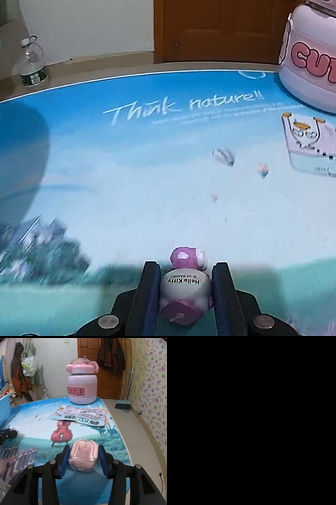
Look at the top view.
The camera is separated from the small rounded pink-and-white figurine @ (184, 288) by 99 mm.
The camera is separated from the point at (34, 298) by 114 mm.
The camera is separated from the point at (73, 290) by 119 mm.
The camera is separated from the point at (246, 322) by 69 mm.
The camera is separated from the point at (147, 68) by 1495 mm.
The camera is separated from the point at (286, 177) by 173 mm.
